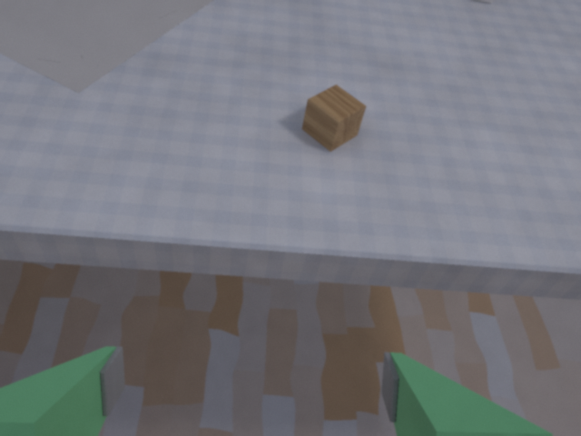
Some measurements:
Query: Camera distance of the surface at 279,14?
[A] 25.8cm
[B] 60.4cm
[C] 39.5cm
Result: C
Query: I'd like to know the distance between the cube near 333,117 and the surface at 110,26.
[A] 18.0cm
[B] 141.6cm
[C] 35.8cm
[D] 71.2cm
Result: A
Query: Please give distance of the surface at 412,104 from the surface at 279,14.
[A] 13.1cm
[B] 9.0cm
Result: A
